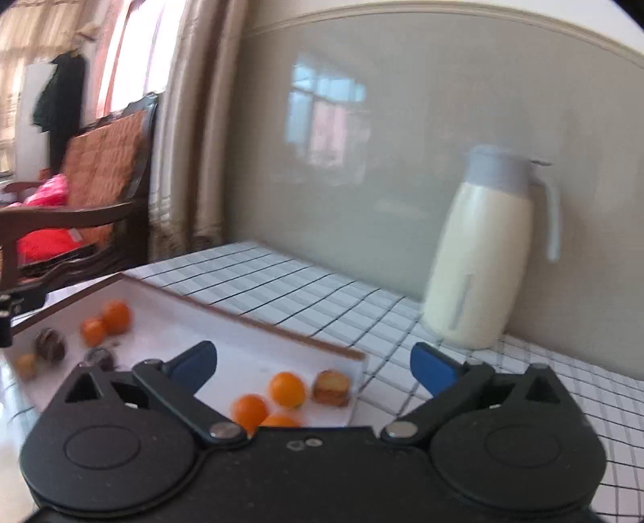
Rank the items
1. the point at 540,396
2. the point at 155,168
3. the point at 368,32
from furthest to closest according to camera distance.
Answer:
the point at 155,168
the point at 368,32
the point at 540,396

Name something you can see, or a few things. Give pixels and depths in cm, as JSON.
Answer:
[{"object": "brown fruit", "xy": [331, 387], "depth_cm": 25.2}, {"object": "cream jug", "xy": [479, 258], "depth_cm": 33.5}]

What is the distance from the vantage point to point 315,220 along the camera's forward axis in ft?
1.98

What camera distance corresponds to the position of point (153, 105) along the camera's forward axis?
664mm

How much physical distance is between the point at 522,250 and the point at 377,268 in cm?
27.3

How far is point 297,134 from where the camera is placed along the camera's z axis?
580mm

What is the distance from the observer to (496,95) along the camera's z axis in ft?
1.16

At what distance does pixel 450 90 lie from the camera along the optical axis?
39.5 cm

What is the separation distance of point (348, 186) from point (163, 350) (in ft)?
1.39

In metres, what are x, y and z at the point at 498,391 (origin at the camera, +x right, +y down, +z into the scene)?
(0.057, 0.037, 0.075)

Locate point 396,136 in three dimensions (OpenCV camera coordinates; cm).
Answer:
(14.0, -23.8, 47.0)

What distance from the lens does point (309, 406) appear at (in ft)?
0.83

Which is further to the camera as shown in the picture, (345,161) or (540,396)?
(345,161)

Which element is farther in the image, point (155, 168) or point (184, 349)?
point (155, 168)

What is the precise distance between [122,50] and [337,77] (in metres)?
1.84

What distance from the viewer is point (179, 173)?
619 mm

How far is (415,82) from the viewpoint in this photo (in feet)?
1.39

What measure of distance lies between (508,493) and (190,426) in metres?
0.07
